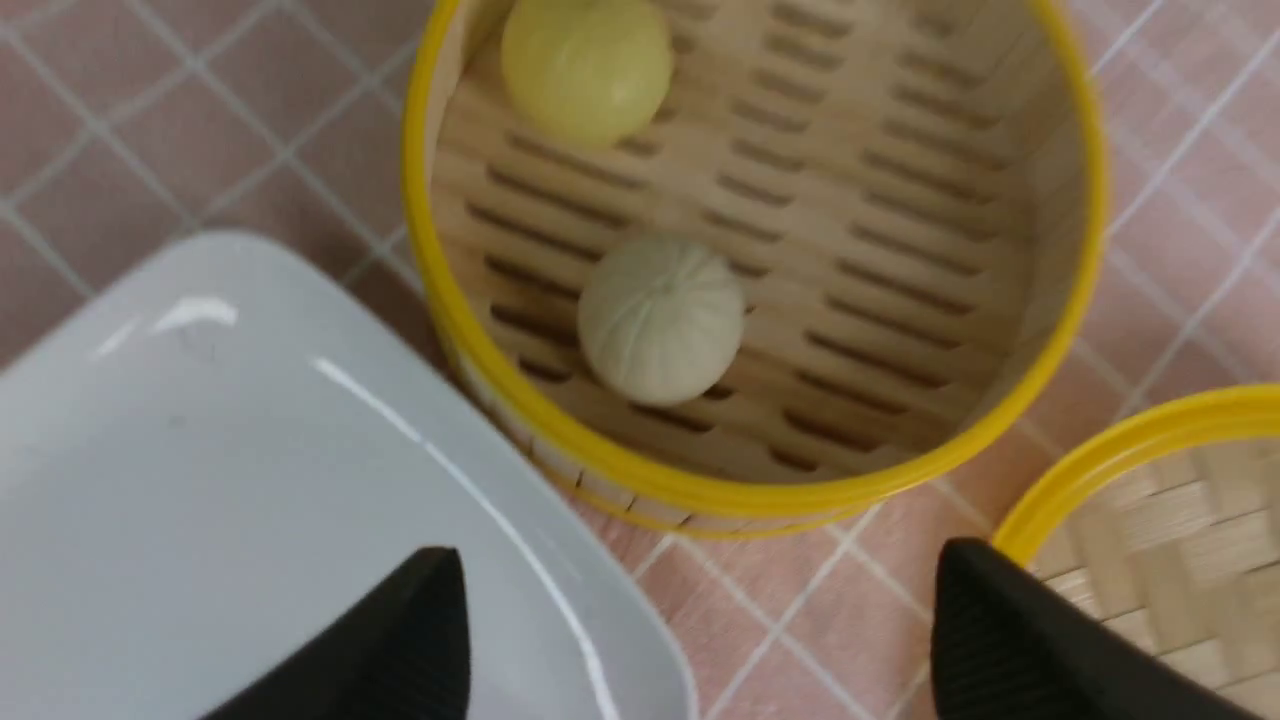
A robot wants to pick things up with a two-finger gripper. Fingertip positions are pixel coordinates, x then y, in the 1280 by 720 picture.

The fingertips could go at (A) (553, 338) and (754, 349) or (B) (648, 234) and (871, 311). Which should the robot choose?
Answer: A

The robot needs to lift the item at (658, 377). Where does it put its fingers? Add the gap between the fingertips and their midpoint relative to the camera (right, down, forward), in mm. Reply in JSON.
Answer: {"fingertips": [[550, 295], [760, 375]], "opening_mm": 74, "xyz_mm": [-1, -14, 297]}

